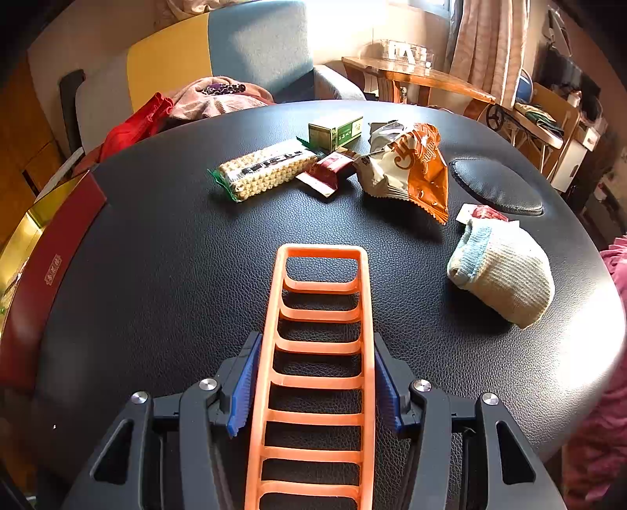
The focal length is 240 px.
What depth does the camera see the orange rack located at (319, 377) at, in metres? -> 0.118 m
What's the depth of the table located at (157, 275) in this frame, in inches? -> 6.3 in
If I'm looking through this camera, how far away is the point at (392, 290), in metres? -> 0.145 m
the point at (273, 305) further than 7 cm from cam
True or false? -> True
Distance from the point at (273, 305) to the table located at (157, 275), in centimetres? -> 11.0 cm
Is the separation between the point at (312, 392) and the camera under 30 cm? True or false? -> True
